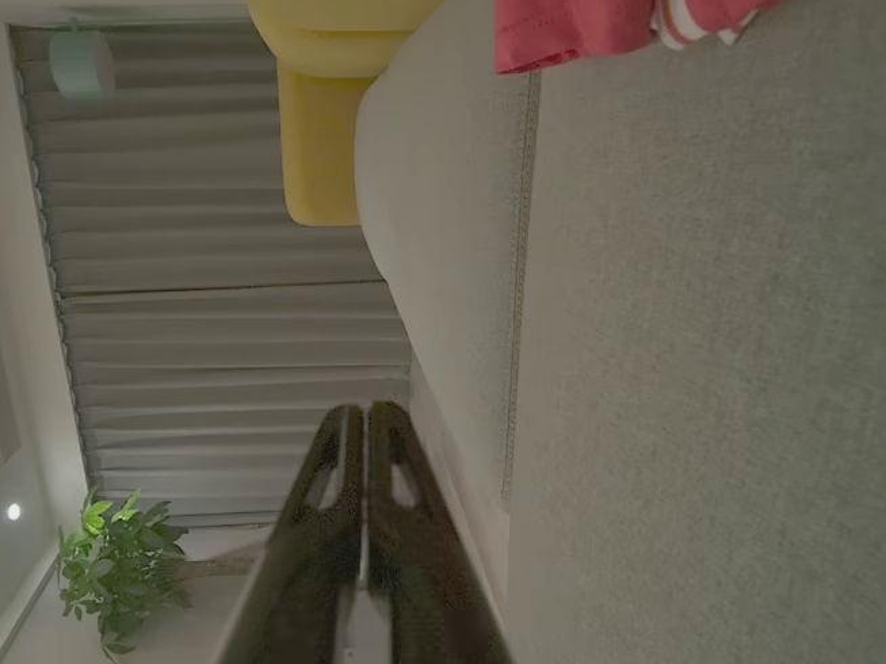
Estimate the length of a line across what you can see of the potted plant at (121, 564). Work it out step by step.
True size ≈ 69.1 cm
Opposite edges: (117, 508), (128, 652)
Size in pixels = √((128 - 117)² + (652 - 508)²) = 144 px
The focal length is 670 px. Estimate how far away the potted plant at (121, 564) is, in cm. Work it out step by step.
Distance from the camera = focal length · true size / size in pixels = 670 · 69.1 / 144 = 321.5 cm
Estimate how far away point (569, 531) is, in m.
0.31
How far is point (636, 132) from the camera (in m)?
0.24
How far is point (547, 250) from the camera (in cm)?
34.6
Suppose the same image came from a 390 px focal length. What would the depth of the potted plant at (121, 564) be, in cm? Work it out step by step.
Distance from the camera = focal length · true size / size in pixels = 390 · 69.1 / 144 = 187.1 cm
